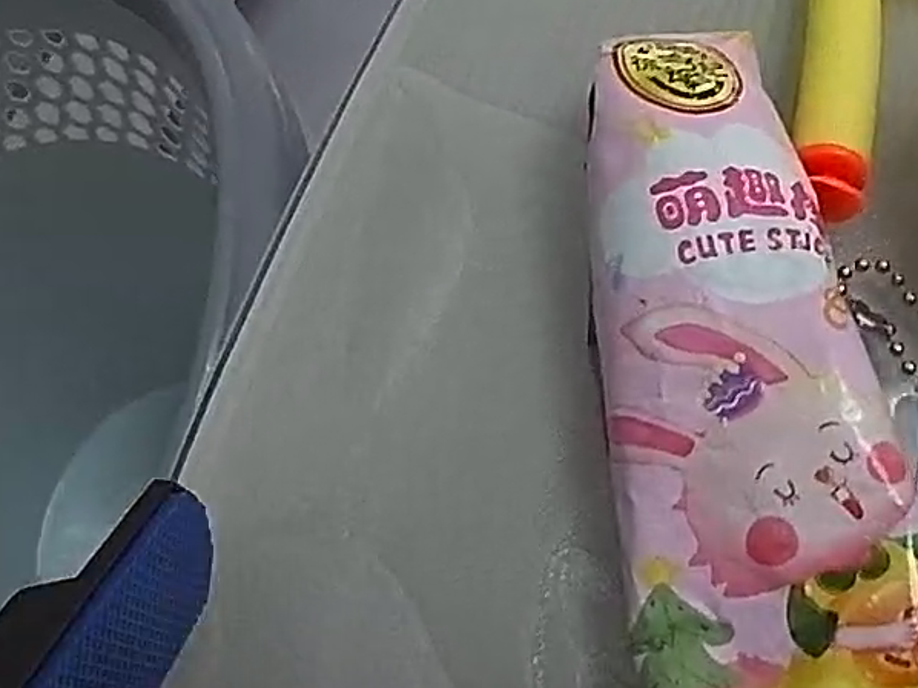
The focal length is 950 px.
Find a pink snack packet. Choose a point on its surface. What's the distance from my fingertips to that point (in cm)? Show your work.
Where the fingertips would meet: at (586, 473), depth ≈ 13.1 cm
Pink snack packet: at (766, 476), depth ≈ 10.4 cm
Forward = object depth - fingertip depth = 10.4 - 13.1 = -2.7 cm
Right of the fingertips ≈ 2.1 cm
Down from the fingertips ≈ -0.6 cm
Distance = sqrt(forward^2 + right^2 + down^2) = sqrt((-2.7)^2 + 2.1^2 + (-0.6)^2) = 3.5 cm
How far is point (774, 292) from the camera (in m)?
0.12
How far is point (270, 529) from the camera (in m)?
0.12
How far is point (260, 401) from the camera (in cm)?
13.4
